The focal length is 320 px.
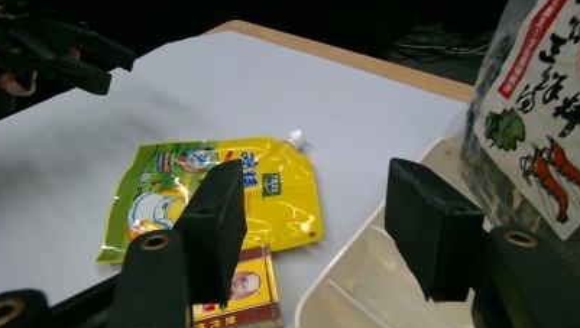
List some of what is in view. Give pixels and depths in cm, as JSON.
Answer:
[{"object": "bag", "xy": [554, 124], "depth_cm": 16.5}]

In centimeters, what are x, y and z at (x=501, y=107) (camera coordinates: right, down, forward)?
(13.8, -3.7, 20.4)

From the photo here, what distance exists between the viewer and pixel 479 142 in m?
0.226

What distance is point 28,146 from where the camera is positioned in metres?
0.420

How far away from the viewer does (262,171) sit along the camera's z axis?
0.336 metres

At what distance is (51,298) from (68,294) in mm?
14

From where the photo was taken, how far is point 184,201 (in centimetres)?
30.3

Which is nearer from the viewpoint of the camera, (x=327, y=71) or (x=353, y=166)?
(x=353, y=166)

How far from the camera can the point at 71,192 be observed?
0.353 meters

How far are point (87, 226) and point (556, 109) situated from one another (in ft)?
1.278

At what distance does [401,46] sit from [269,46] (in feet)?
5.217

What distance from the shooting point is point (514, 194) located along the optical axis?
19.6 centimetres

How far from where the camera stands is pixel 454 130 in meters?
0.364

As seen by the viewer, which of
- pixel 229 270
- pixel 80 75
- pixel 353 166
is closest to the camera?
pixel 229 270

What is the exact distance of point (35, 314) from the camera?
0.176ft

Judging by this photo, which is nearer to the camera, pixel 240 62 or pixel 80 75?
pixel 80 75

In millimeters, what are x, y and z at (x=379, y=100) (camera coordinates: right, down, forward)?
(120, -85, 419)

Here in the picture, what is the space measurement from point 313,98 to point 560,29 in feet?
0.967
